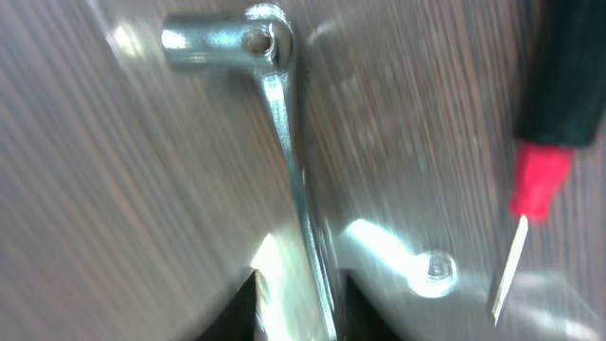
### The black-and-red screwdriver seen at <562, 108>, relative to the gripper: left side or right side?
right

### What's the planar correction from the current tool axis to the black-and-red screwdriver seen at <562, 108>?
right 2.6 inches and up 2.1 inches

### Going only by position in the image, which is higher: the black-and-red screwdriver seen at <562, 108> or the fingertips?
the black-and-red screwdriver seen at <562, 108>

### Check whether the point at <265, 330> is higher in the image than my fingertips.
no

